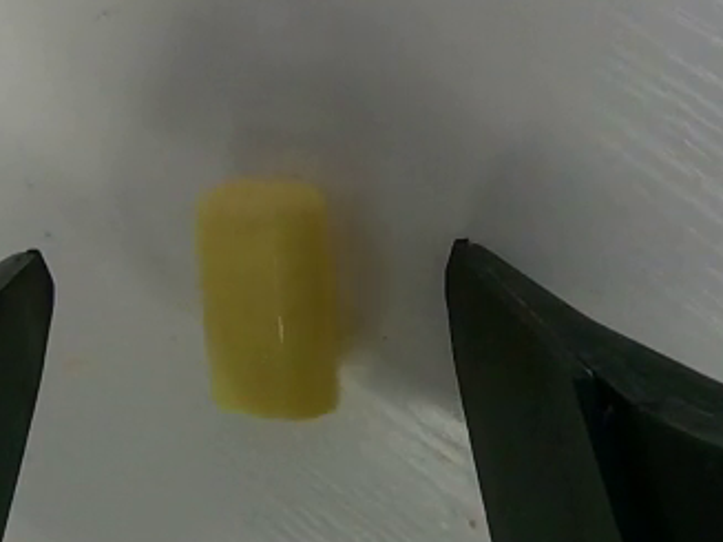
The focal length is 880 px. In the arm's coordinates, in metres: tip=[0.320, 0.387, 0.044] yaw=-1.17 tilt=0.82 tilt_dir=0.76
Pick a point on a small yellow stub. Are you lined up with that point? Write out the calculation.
Small yellow stub: pixel (268, 326)
Going straight down, the gripper lands at: (259, 260)
Offset right in the image ~ 0.001 m
Offset up in the image ~ -0.012 m
Image right, in the arm's axes = (cos(yaw), sin(yaw)) = (cos(-1.17), sin(-1.17)) = (0.390, -0.921)
Image up, in the arm's axes = (-sin(yaw), cos(yaw)) = (0.921, 0.390)
Move = offset right * image right + offset up * image up = 0.001 * (0.390, -0.921) + (-0.012) * (0.921, 0.390) = (-0.011, -0.006) m
Goal = tip + move = (0.320, 0.387) + (-0.011, -0.006) = (0.309, 0.381) m
Length of the move = sqrt((-0.011)**2 + (-0.006)**2) = 0.013 m
Lined up (within 0.02 m)? 0.013 < 0.02, so yes
